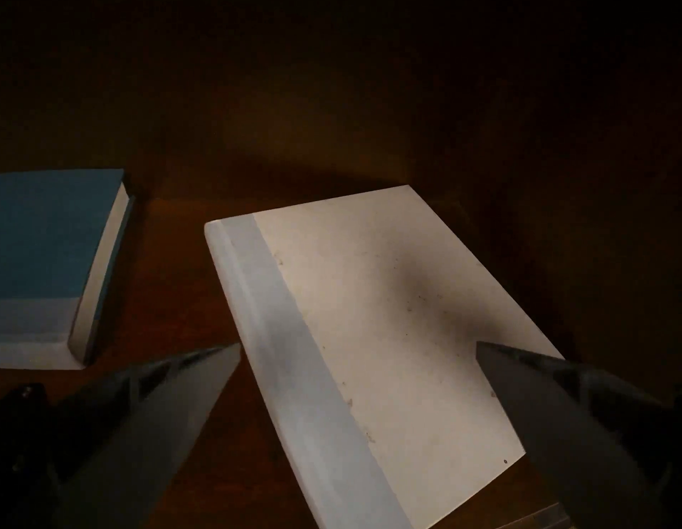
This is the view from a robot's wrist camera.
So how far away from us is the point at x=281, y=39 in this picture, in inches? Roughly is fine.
9 inches.
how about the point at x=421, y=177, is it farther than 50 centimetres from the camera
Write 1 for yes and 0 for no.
0
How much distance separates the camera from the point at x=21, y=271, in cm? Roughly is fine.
19 centimetres.
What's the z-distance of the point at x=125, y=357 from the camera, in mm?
205 millimetres.
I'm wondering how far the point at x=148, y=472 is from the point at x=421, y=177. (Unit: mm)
324 millimetres.
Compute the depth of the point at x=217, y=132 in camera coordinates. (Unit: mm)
268 millimetres.
